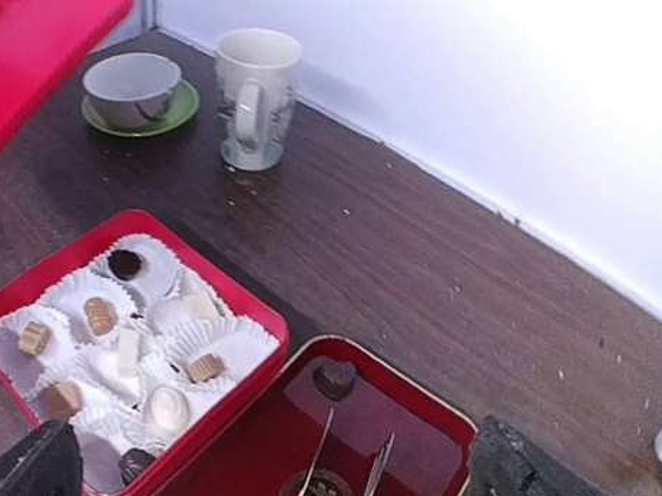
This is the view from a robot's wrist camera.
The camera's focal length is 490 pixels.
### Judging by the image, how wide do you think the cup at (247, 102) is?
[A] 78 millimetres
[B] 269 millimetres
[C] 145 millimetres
A

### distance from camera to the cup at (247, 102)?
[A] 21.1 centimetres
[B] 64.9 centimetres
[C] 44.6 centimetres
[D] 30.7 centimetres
C

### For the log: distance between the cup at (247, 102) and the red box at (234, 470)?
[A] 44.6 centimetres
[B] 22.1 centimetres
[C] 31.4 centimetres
C

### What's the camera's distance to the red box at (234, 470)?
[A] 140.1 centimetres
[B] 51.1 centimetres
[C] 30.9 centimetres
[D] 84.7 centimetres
C

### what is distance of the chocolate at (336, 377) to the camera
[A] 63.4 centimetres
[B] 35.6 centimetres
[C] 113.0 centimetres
B

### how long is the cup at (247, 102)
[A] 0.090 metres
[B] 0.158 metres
B

